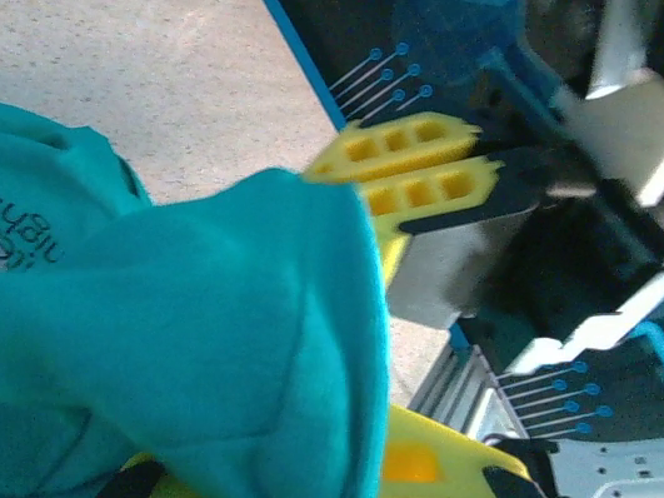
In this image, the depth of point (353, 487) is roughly 6.0 centimetres.
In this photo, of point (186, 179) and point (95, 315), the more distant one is point (186, 179).
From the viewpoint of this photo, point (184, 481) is 6.0 centimetres away.
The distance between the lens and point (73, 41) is 41.1 centimetres.
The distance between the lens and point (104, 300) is 7.0 centimetres.
